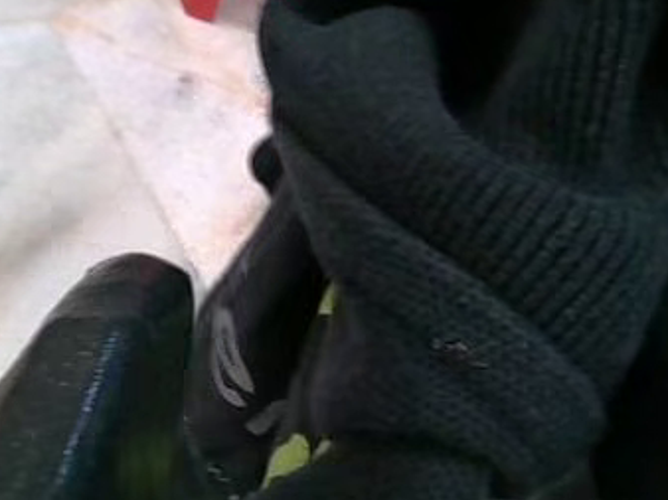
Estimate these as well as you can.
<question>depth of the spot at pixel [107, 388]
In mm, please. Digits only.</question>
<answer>65</answer>
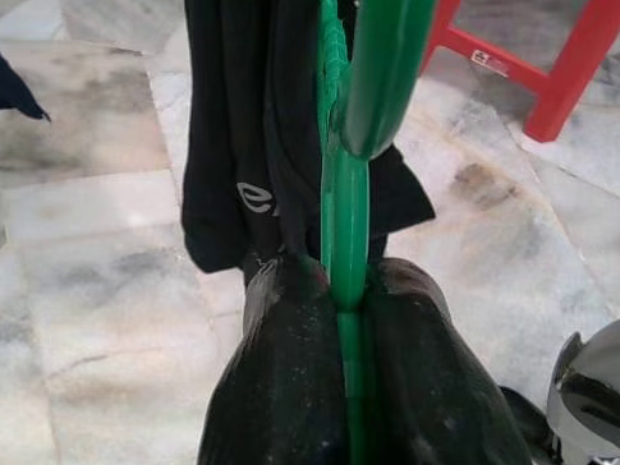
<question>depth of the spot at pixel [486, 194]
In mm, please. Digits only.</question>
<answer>972</answer>
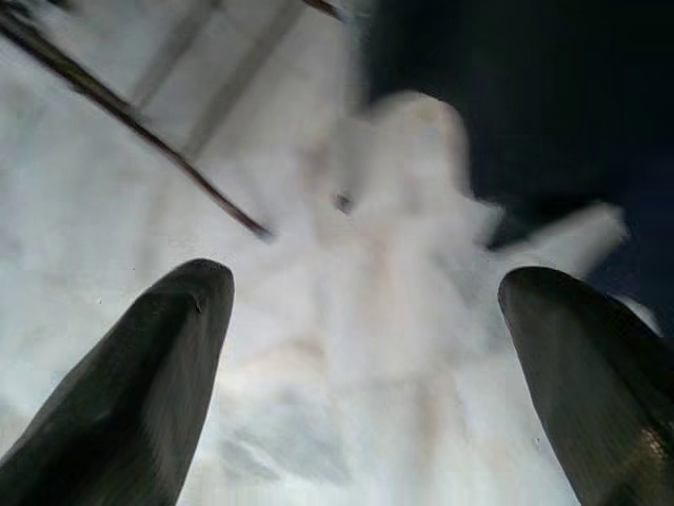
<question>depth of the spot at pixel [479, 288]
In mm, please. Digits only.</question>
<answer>696</answer>
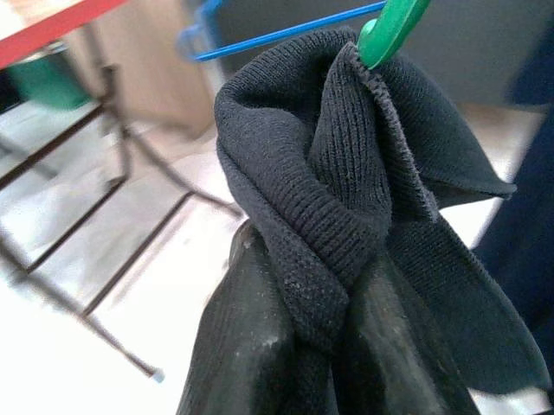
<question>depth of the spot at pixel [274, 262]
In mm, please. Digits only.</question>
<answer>62</answer>
